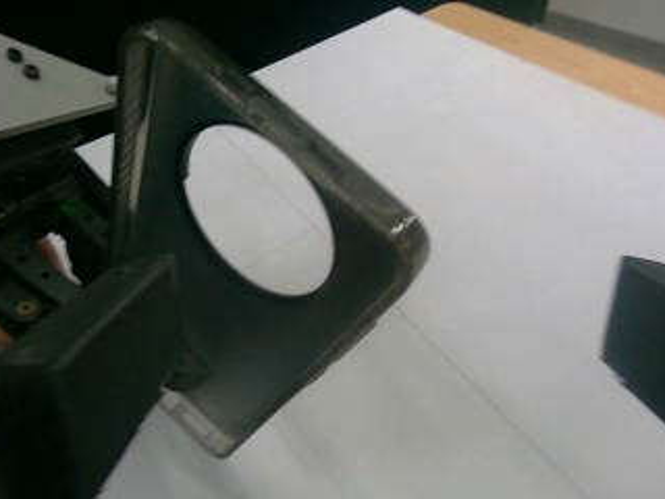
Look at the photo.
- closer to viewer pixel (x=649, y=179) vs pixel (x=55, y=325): Pixel (x=55, y=325).
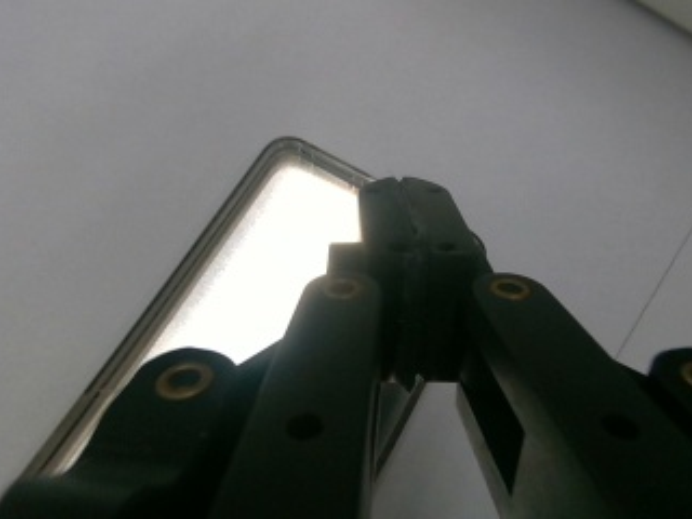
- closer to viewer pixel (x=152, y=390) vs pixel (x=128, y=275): Pixel (x=152, y=390).
